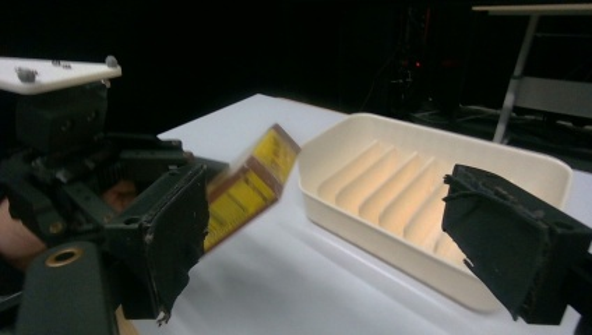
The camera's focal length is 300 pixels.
> Could you estimate how far the tray at 447,137 is from the camera? Measure in inches. Tell me briefly.
The camera is 13.5 inches from the tray at 447,137.
> Of the spot at pixel 454,129 and the box at 245,184, which sits deeper in the scene? Tell me briefly.
The more distant is the spot at pixel 454,129.
> Can you tell how far the spot at pixel 274,91 is from the camera? Measure in inches. Tell me briefly.
Maybe 66.7 inches.
> What's the as-the-crow-flies distance from the box at 245,184 to the spot at pixel 274,85? Measure in inches. Tell me briefly.
About 63.4 inches.
